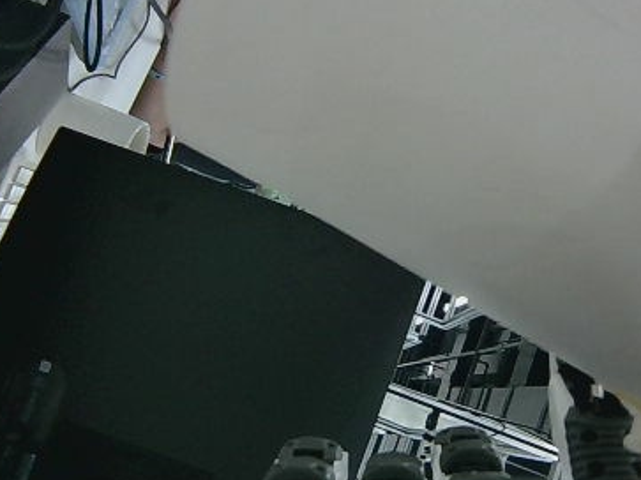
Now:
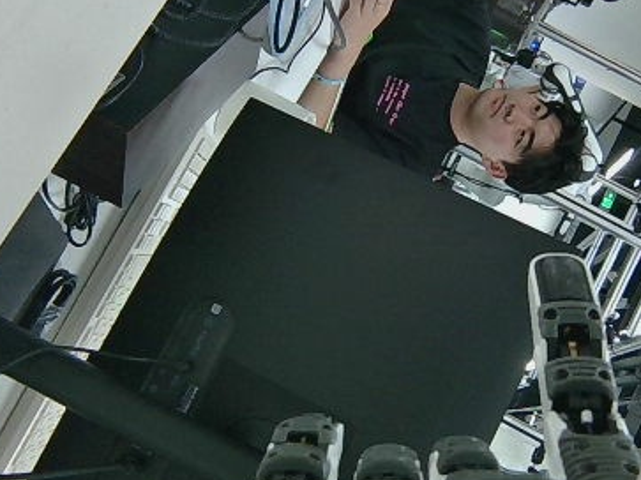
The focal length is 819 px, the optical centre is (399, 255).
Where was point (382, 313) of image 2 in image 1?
[230, 350]
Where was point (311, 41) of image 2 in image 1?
[140, 39]
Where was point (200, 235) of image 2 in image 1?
[18, 288]
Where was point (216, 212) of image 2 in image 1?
[33, 260]
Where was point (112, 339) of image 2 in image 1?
out of view
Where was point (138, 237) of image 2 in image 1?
out of view
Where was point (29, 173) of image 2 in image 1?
out of view
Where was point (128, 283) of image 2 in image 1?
out of view
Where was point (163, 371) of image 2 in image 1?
out of view
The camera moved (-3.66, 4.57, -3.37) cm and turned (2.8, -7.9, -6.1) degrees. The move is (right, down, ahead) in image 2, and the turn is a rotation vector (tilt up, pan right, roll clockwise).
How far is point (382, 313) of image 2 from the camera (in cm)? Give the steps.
Same point in image 1: (230, 350)
Lens distortion: small
Corrected for the turn = (230, 350) rotated by (-2.8, 7.9, 6.1) degrees = (333, 376)
Disparity in y = 376 - 313 = 63 px
Pixels from centre = 376 - 255 = 121 px
Depth = (focal length * move down - pixels from centre * move ahead) / disparity = (819 * 4.57 - 121 * (-3.37)) / 63 = (3742.83 - (-407.77)) / 63 = 4150.6 / 63 = 65.9 cm
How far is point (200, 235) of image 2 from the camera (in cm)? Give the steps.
Same point in image 1: (18, 288)
Lens distortion: small
Corrected for the turn = (18, 288) rotated by (-2.8, 7.9, 6.1) degrees = (144, 293)
Disparity in y = 293 - 235 = 58 px
Pixels from centre = 293 - 255 = 38 px
Depth = (focal length * move down - pixels from centre * move ahead) / disparity = (819 * 4.57 - 38 * (-3.37)) / 58 = (3742.83 - (-128.06)) / 58 = 3870.89 / 58 = 66.7 cm
